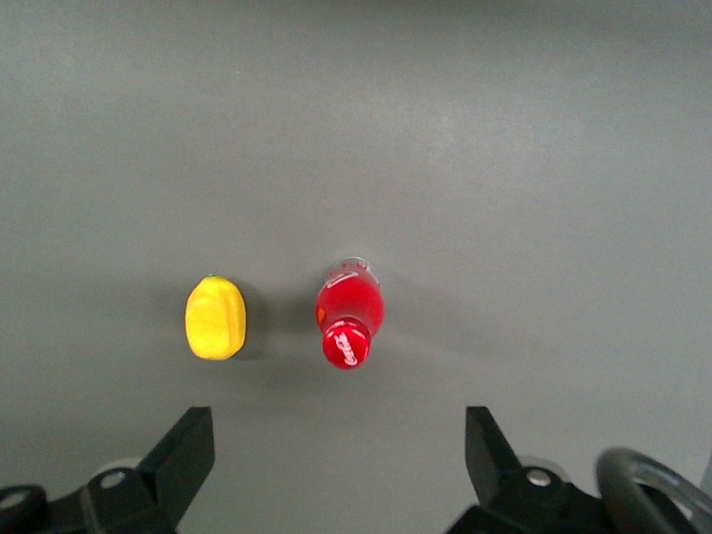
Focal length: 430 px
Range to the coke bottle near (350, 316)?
0.254 m

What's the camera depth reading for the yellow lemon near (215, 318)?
0.376 m

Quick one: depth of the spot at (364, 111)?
0.387 m

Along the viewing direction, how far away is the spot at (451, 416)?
0.439 m

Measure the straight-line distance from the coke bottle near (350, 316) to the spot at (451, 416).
0.244 m

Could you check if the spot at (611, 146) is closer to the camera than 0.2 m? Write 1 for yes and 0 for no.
0

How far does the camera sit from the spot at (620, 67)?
0.383 m

